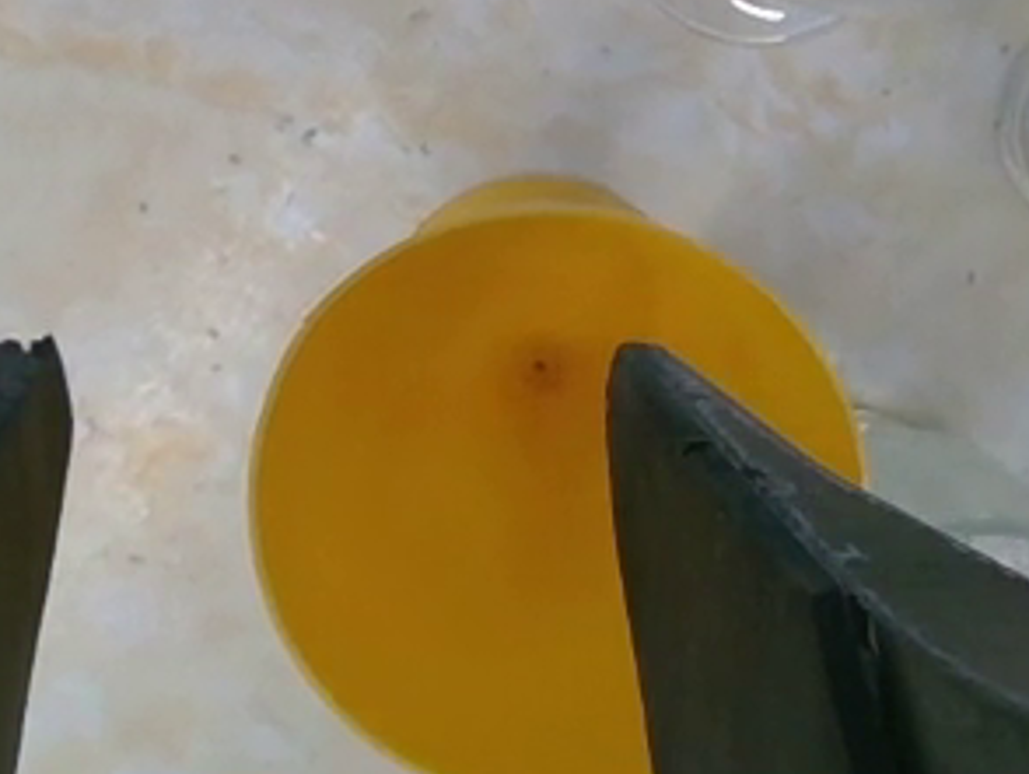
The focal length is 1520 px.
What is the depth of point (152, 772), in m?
0.38
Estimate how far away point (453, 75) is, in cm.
36.7
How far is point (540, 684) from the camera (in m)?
0.21
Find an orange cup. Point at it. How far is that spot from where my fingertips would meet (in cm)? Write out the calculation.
Where the fingertips would meet: at (320, 374), depth ~ 14.9 cm
Orange cup: at (505, 523), depth ~ 20.9 cm
Ahead = object depth - fingertip depth = 20.9 - 14.9 = 6.0 cm
Right of the fingertips ~ 2.4 cm
Down from the fingertips ~ 2.9 cm
Straight-line distance = sqrt(ahead**2 + right**2 + down**2) = sqrt(6.0**2 + 2.4**2 + 2.9**2) = 7.1 cm
